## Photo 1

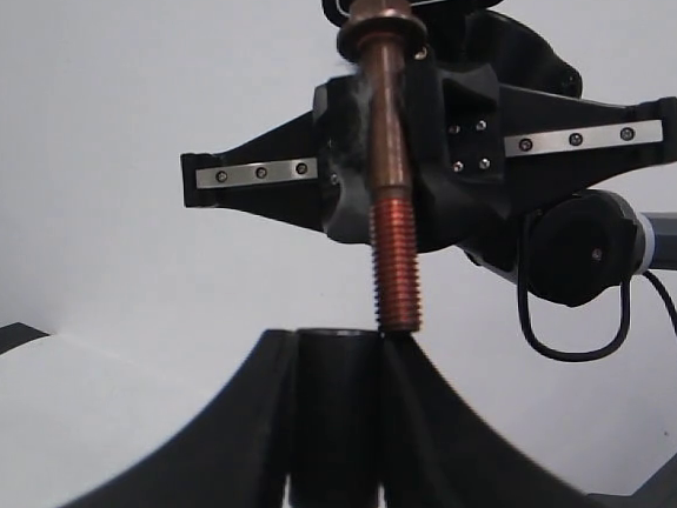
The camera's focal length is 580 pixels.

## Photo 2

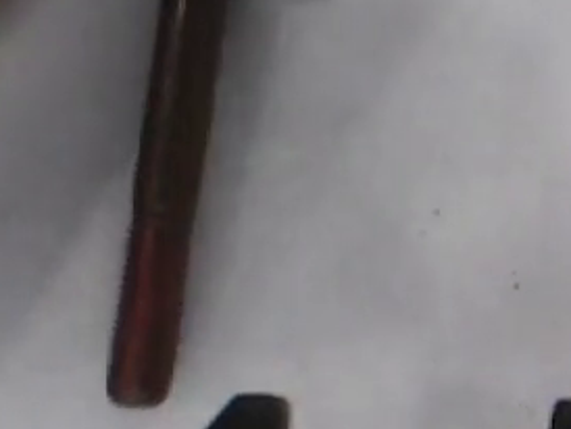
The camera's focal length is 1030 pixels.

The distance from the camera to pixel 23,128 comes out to 18 cm.
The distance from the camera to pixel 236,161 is 17 cm.
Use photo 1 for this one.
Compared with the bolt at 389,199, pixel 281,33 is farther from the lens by 54 cm.
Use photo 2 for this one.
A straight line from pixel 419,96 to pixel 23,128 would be 7 cm long.
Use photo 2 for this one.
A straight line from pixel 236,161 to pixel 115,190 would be 2 cm long.
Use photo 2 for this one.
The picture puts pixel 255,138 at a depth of 17 cm.
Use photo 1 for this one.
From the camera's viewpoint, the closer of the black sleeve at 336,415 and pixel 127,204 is the black sleeve at 336,415.
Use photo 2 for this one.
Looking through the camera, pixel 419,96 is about 17 cm away.
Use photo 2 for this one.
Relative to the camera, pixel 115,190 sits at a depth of 17 cm.
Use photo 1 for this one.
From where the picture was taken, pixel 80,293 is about 81 cm away.
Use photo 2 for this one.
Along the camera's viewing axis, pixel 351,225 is 17 cm out.
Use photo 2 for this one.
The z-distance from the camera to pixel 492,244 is 17 cm.
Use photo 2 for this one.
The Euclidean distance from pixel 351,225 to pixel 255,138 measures 2 cm.
